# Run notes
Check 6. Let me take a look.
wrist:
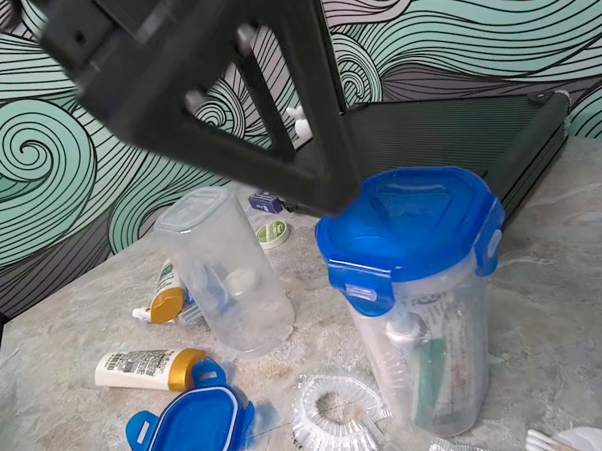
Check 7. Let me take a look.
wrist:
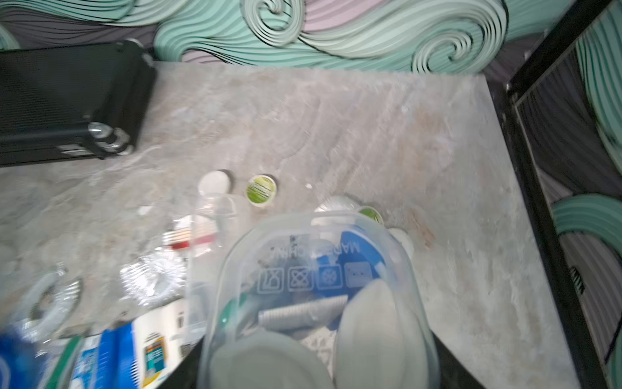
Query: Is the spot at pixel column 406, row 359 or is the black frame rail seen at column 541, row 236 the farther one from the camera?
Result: I think the black frame rail seen at column 541, row 236.
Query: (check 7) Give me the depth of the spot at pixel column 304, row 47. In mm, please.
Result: Somewhere near 433mm.
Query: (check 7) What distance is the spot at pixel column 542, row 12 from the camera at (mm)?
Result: 336mm, roughly.
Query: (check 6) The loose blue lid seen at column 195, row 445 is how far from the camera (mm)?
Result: About 287mm.
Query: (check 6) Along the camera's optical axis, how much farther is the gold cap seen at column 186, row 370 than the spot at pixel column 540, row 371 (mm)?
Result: Around 75mm, I think.
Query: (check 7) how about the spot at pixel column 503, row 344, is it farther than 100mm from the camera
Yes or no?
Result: yes
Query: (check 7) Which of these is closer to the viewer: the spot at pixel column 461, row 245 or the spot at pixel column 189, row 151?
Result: It's the spot at pixel column 461, row 245.
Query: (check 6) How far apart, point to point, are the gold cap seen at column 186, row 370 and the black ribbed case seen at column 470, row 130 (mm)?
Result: Close to 375mm.
